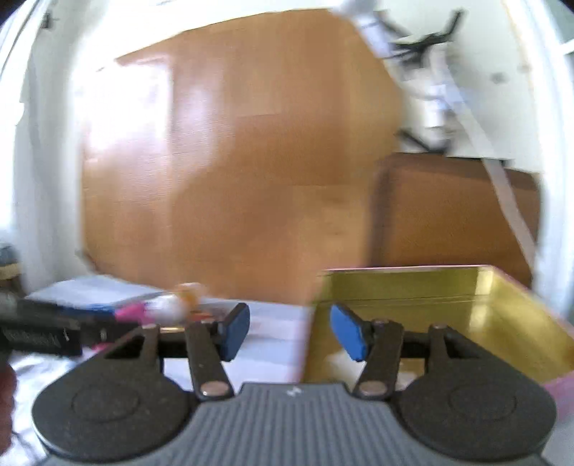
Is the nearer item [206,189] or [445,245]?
[445,245]

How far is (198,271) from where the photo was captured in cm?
49.7

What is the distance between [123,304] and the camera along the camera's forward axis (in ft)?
1.401

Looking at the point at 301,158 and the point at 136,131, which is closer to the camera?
the point at 301,158

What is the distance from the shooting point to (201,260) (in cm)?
48.7

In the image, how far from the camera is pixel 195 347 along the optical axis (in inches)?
2.92

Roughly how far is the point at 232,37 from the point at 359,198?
1.235 feet

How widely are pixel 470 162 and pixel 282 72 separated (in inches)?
13.33

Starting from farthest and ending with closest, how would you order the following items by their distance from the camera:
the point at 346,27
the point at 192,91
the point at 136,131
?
the point at 136,131 → the point at 192,91 → the point at 346,27

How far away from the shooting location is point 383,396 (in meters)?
0.054

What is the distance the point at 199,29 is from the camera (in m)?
0.371

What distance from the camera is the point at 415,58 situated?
1.050ft

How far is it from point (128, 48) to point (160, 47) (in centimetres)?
12.4

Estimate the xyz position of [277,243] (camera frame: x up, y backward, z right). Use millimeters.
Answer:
(8, -453, -26)

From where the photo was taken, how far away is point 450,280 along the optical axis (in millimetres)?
387

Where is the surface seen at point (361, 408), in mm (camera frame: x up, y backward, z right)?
(-36, -50, 15)

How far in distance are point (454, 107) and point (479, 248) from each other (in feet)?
0.762
